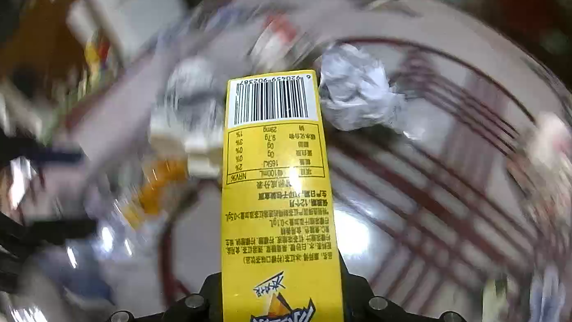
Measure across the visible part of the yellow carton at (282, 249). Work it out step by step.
Physical span ≈ 3.9 cm
Edges: (221, 252), (337, 247)
Span in the image = √((337 - 221)² + (252 - 247)²) = 116 px
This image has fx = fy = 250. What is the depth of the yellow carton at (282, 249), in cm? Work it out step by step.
Distance = focal length · physical span / span in the image = 250 · 3.9 / 116 = 8.4 cm
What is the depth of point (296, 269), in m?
0.079
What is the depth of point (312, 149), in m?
0.093
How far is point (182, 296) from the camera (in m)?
0.179
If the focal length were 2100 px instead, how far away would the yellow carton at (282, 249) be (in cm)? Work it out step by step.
Distance = focal length · physical span / span in the image = 2100 · 3.9 / 116 = 70.6 cm
